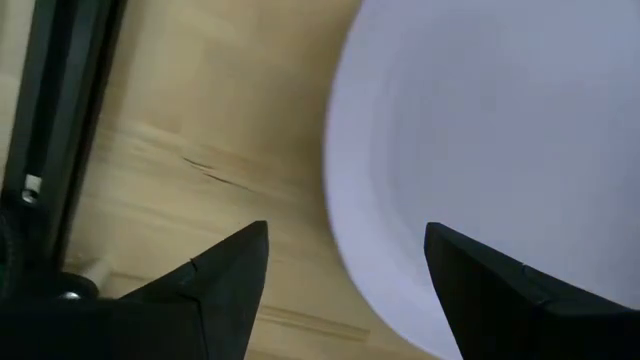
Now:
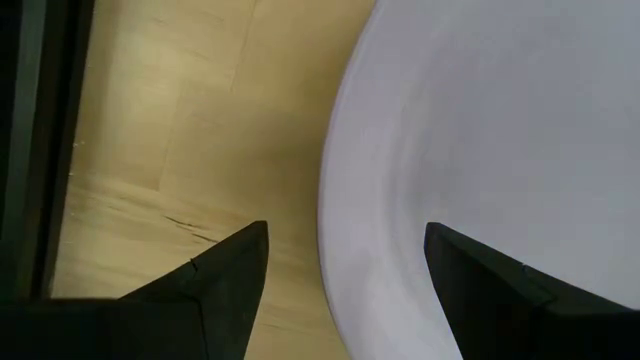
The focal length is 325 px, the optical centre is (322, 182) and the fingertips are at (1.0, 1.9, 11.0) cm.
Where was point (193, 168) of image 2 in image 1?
[209, 115]
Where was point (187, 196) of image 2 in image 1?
[202, 139]
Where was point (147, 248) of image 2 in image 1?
[163, 186]
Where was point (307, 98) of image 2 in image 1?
[309, 62]
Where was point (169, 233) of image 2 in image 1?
[183, 172]
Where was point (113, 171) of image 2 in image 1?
[139, 116]
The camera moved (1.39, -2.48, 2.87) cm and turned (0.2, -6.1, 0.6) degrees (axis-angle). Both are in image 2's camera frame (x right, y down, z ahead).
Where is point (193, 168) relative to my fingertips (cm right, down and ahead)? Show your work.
Same point in image 1: (209, 115)
Lens distortion: small
Without the rotation = (209, 115) rotated by (-0.2, 6.1, -0.6) degrees = (246, 119)
Parallax in x = 246 - 193 = 53 px
Pixels from centre = 246 - 322 = -76 px
Depth = (focal length × move right - pixels from centre × move ahead) / parallax = (325 × 1.39 - (-76) × 2.87) / 53 = (451.75 - (-218.12)) / 53 = 669.87 / 53 = 12.6 cm
Right of the camera = (x - centre x) × depth / focal length = (193 - 322) × 12.6 / 325 = -5.0 cm
Down from the camera = (y - centre y) × depth / focal length = (168 - 182) × 12.6 / 325 = -0.5 cm
From the fingertips = (right, down, depth) - fingertips = (-5.0, -0.5, 12.6) - (1.0, 1.9, 11.0) = (-6.0, -2.4, 1.6) cm
Between the fingers? no
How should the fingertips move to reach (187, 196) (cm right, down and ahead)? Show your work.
Same point in image 1: (202, 139)
Lens distortion: small
Without the rotation = (202, 139) rotated by (-0.2, 6.1, -0.6) degrees = (240, 143)
Parallax in x = 240 - 187 = 53 px
Pixels from centre = 240 - 322 = -82 px
Depth = (focal length × move right - pixels from centre × move ahead) / parallax = (325 × 1.39 - (-82) × 2.87) / 53 = (451.75 - (-235.34)) / 53 = 687.09 / 53 = 13.0 cm
Right of the camera = (x - centre x) × depth / focal length = (187 - 322) × 13.0 / 325 = -5.4 cm
Down from the camera = (y - centre y) × depth / focal length = (196 - 182) × 13.0 / 325 = 0.6 cm
From the fingertips = (right, down, depth) - fingertips = (-5.4, 0.6, 13.0) - (1.0, 1.9, 11.0) = (-6.4, -1.3, 2.0) cm
Between the fingers? no
